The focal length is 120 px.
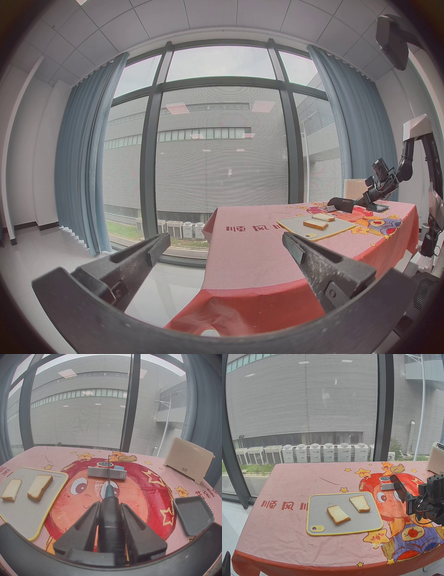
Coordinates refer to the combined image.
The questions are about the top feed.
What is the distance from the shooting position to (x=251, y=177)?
45.30 inches

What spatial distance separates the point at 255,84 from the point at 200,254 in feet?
6.423

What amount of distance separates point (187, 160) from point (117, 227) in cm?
125.4

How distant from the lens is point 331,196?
3.624ft

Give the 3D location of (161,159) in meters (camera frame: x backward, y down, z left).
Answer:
(-1.168, -0.179, 0.613)

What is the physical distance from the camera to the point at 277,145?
114.7 centimetres

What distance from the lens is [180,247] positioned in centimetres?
115.5

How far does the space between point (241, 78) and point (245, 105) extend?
0.355 metres

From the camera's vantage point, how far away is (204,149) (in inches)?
45.57

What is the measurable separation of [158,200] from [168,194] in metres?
0.134

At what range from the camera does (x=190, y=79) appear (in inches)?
43.85

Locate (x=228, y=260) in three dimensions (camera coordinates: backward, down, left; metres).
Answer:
(-0.218, 0.175, -0.017)

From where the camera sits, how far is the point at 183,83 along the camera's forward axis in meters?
1.123

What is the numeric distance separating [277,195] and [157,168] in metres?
1.262

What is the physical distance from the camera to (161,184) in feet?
3.836

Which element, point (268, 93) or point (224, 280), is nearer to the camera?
point (224, 280)

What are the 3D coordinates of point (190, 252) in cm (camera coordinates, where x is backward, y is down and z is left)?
(-114.7, 82.5, 32.5)

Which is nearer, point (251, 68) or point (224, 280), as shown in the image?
point (224, 280)

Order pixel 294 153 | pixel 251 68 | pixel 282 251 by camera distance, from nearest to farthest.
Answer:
pixel 282 251 → pixel 294 153 → pixel 251 68

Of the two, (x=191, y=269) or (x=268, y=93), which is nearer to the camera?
(x=191, y=269)

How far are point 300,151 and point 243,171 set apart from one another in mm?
572

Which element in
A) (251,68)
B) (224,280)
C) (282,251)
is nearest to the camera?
(224,280)

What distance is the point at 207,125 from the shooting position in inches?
45.57
